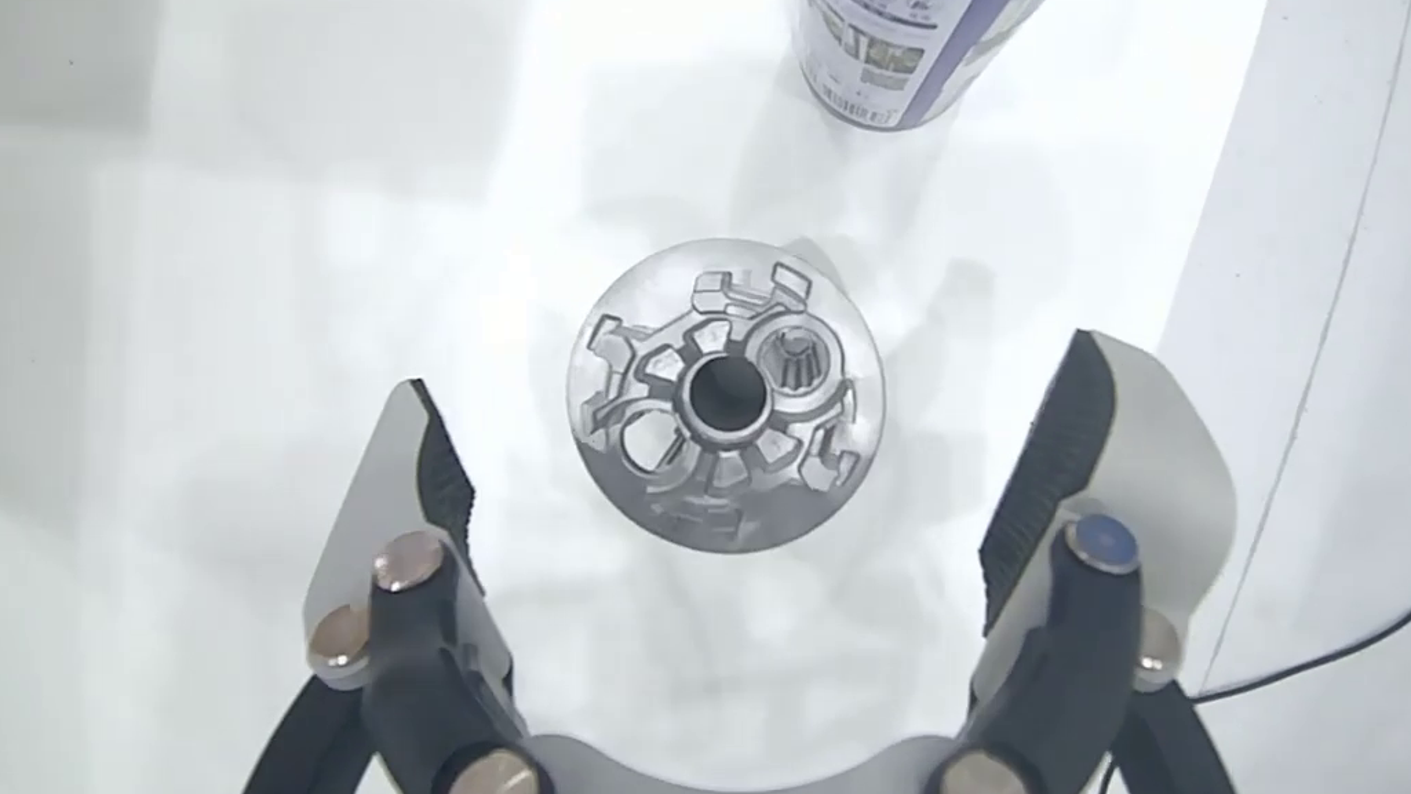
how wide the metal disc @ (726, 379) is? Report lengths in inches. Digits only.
2.3
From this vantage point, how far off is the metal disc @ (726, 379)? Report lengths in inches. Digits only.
4.8
